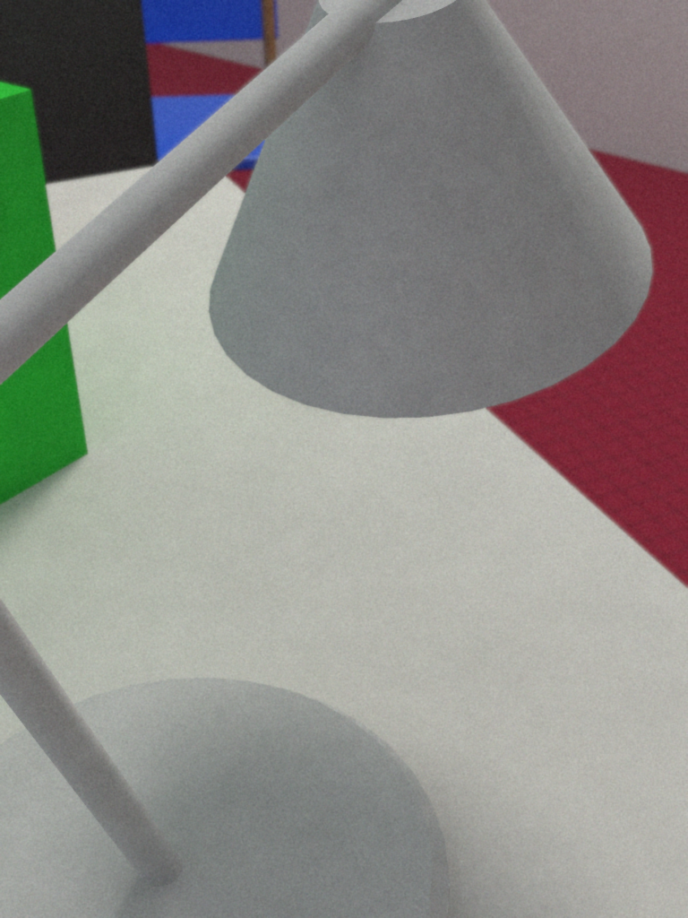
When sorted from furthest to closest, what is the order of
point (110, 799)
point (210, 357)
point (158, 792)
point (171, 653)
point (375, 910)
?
point (210, 357)
point (171, 653)
point (158, 792)
point (375, 910)
point (110, 799)

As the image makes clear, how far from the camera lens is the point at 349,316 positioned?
33.1 centimetres

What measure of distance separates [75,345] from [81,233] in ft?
1.390

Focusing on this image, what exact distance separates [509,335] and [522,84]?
2.64 inches

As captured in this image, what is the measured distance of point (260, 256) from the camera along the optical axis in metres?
0.348

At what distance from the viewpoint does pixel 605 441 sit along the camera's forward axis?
2.341 meters

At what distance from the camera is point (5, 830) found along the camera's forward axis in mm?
364

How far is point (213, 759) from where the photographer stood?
0.386 m

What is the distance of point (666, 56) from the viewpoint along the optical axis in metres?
3.453

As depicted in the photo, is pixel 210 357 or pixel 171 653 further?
pixel 210 357

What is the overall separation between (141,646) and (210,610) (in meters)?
0.031

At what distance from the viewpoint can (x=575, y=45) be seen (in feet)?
11.925

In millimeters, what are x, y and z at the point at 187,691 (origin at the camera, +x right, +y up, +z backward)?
(-53, -78, -412)

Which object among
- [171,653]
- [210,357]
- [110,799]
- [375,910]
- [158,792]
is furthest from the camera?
[210,357]

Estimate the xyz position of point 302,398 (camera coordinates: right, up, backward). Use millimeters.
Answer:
(-12, 17, -345)

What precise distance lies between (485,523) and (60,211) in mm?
447

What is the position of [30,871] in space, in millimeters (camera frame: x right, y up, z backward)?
(-90, -119, -351)

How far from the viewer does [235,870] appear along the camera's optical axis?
1.150 feet

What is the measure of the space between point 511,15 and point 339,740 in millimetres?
3687

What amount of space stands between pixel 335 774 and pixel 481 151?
19.2cm

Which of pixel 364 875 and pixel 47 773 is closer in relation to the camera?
pixel 364 875

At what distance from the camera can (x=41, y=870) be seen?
351mm

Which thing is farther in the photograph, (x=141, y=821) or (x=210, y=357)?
(x=210, y=357)
